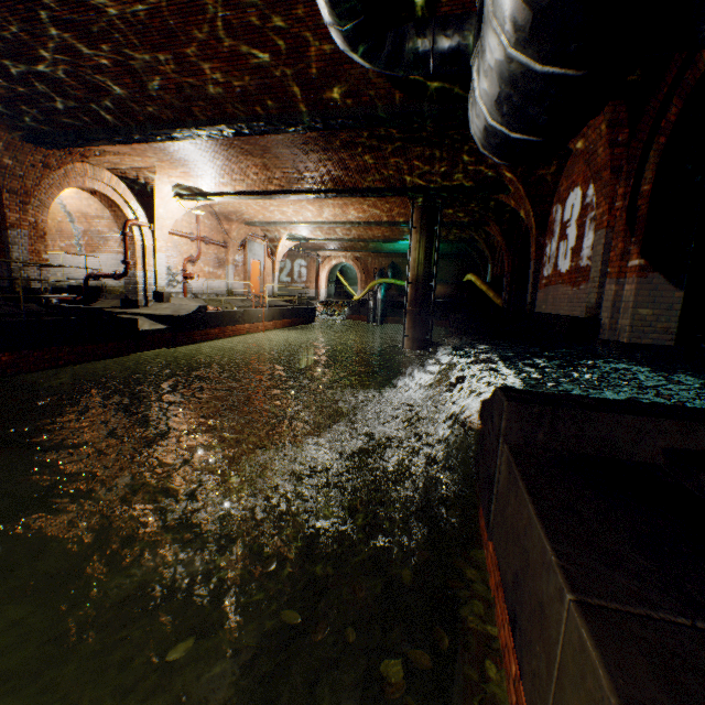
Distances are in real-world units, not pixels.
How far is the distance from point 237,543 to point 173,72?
9.96 m

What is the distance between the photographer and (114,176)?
12.1 metres

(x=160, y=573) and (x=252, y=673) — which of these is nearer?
(x=252, y=673)

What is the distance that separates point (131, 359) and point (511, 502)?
11.9 metres

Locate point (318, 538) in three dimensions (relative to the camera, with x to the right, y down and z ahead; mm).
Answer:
(-852, 4706, 8938)

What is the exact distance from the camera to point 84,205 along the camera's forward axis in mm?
13930

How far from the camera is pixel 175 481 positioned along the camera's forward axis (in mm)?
10891

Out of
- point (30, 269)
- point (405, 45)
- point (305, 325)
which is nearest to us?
point (405, 45)

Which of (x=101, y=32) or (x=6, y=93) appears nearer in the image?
(x=101, y=32)

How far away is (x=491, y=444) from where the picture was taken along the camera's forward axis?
102 inches

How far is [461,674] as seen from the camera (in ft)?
12.5

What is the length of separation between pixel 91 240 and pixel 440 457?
16368 millimetres

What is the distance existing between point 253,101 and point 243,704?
10.3m

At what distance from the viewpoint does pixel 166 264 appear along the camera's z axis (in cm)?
1496

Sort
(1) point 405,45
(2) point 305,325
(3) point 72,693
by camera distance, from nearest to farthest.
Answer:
1. (1) point 405,45
2. (3) point 72,693
3. (2) point 305,325

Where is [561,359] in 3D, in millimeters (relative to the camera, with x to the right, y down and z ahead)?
(3470, 119, 5859)

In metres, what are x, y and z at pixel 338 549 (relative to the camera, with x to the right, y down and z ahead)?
(-0.34, 4.78, 8.58)

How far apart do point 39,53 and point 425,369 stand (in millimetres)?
13592

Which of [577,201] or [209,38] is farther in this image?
[577,201]

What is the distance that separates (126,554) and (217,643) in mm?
3332

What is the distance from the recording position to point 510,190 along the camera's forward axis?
419 inches

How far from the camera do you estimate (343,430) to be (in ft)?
54.7

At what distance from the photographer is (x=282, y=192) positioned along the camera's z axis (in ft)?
40.7
